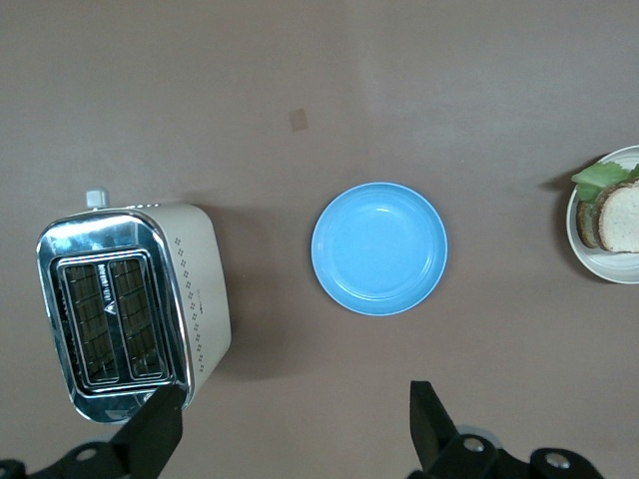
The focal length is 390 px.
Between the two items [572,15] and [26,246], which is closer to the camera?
[572,15]

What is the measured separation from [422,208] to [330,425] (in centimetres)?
38.0

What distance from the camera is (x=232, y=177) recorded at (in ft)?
1.915

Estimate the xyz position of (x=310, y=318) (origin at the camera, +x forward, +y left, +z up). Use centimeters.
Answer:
(60.8, 2.0, -11.8)

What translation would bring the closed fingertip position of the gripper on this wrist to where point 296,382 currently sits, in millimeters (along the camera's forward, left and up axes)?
(459, 33, -162)

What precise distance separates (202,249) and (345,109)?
28.7 cm

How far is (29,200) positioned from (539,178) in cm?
78.1

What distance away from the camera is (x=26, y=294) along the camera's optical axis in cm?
62.1

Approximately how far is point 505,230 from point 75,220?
0.567 meters

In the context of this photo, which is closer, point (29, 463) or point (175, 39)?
point (175, 39)

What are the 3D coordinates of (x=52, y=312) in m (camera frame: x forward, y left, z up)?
(0.428, 0.302, -0.077)

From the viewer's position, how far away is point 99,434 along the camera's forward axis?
2.129 ft

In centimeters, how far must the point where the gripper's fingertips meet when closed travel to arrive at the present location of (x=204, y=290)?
36.4

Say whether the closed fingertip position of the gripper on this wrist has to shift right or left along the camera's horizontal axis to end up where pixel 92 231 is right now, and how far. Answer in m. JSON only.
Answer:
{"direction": "left", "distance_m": 0.238}

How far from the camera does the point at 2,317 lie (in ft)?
2.059

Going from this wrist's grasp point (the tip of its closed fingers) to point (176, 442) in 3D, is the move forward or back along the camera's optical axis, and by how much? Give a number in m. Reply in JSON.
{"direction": "back", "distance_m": 0.021}

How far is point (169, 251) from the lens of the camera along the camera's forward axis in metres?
0.425

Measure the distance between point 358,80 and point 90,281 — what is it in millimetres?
440

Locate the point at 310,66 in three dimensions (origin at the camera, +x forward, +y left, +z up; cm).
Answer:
(55.9, 1.8, 25.7)

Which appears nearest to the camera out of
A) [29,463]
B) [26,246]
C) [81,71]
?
[81,71]

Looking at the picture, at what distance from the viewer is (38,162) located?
0.593 metres

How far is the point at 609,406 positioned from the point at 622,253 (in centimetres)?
24.6

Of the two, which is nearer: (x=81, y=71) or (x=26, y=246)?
(x=81, y=71)

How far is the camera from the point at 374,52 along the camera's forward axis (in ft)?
1.813

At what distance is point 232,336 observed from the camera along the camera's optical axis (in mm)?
617

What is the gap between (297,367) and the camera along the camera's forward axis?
2.033 feet

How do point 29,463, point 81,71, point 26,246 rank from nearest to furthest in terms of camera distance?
point 81,71 → point 26,246 → point 29,463
